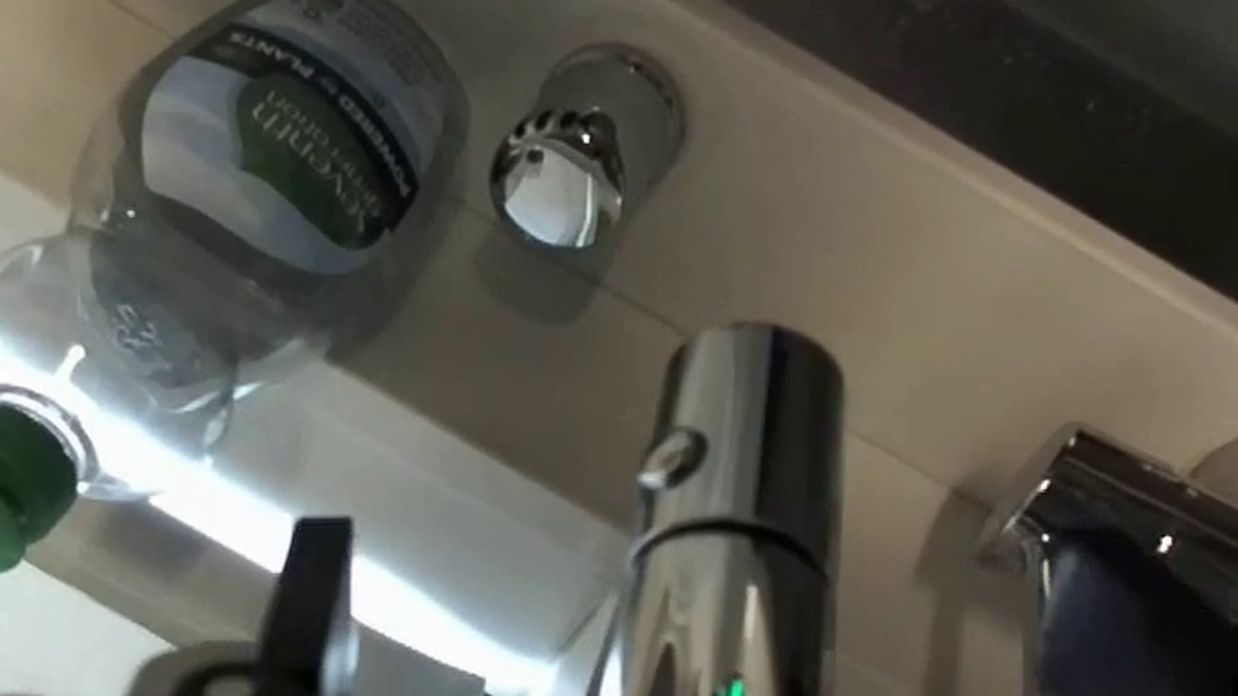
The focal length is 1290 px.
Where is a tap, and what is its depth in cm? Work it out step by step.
Location: (719, 651)
Edge pixels: (626, 589), (831, 602)
Apparent size = sqrt((831 - 626)**2 + (602 - 589)**2) = 205 px
Real size ~ 2.6 cm
Depth = focal length * real size / apparent size = 1290 * 2.6 / 205 = 16.4 cm
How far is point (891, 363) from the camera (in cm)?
42.6
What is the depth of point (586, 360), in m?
0.419
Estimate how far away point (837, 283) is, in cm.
41.5
